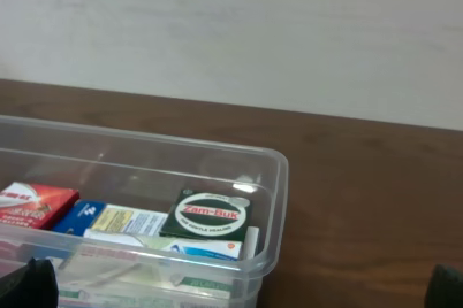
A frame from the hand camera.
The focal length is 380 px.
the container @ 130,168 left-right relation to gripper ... Left
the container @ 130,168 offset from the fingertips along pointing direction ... 23.4 centimetres
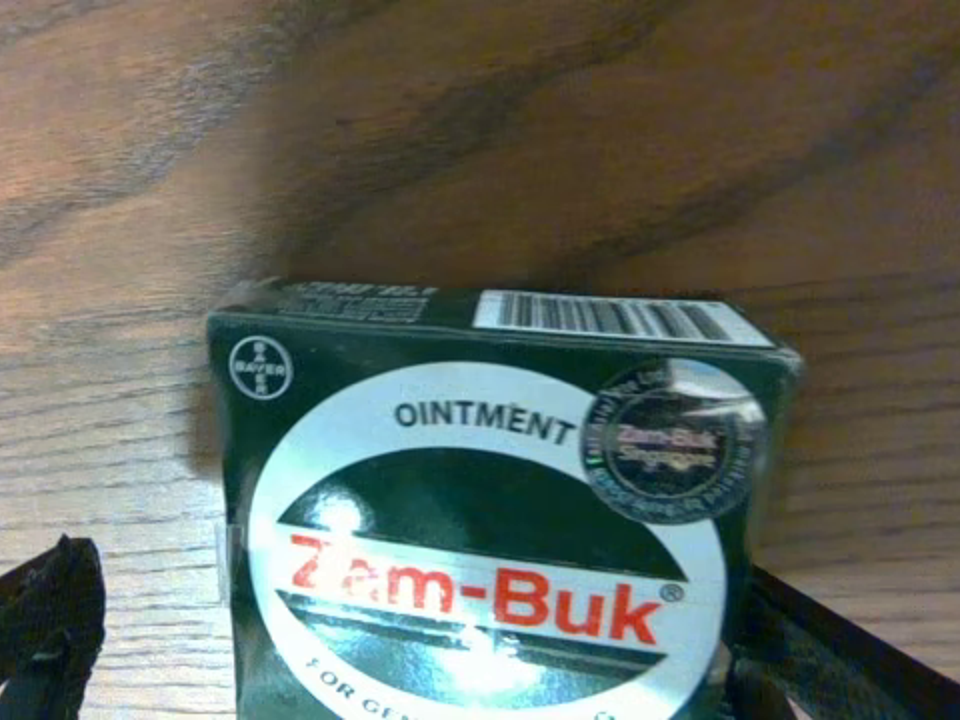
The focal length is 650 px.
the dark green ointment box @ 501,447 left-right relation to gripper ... Right
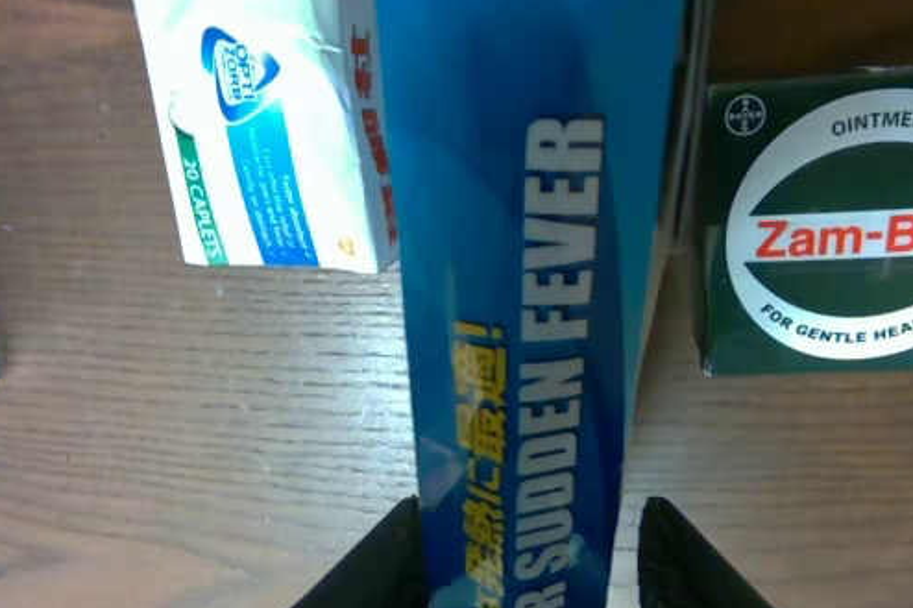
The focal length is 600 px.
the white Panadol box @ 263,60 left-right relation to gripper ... Left
